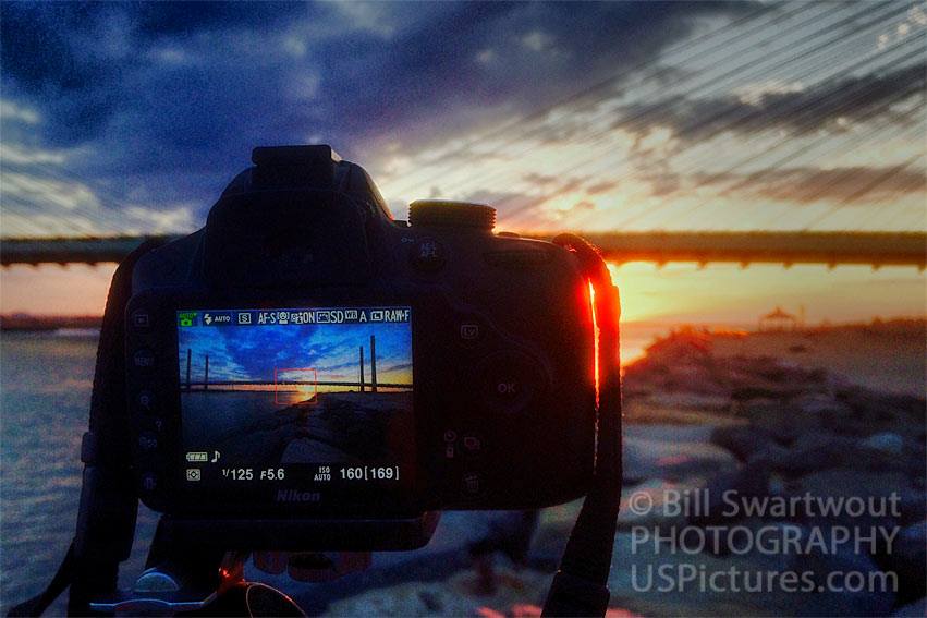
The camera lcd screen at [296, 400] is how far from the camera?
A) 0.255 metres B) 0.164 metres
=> A) 0.255 metres
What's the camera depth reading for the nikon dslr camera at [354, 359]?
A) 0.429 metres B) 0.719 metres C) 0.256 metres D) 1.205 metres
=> C) 0.256 metres
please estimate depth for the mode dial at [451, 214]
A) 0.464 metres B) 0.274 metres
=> B) 0.274 metres
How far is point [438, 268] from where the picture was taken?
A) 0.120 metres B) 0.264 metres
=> B) 0.264 metres
